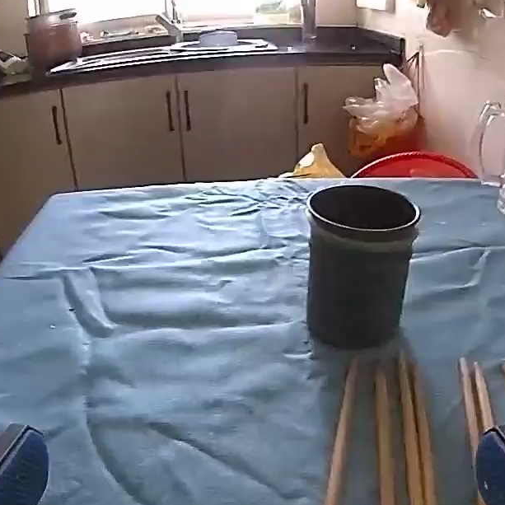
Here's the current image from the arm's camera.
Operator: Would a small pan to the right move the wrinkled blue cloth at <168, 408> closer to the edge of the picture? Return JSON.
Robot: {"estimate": "yes"}
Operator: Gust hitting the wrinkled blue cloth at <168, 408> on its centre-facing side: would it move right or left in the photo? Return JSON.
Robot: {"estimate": "left"}
